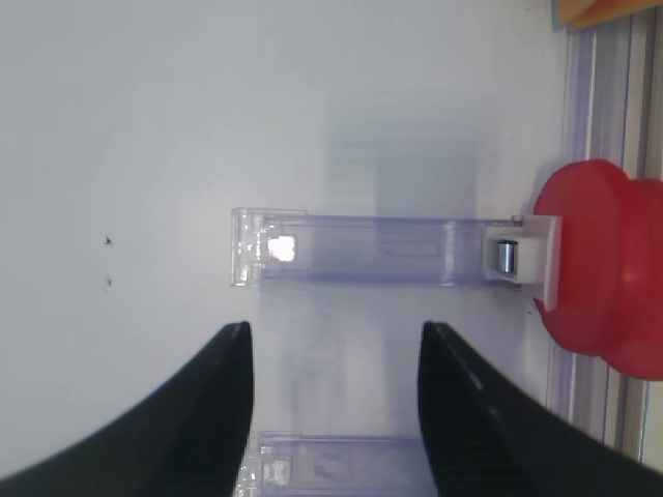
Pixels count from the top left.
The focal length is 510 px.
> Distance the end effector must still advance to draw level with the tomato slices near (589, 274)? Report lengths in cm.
7.1
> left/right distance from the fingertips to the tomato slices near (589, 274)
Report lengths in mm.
97 right
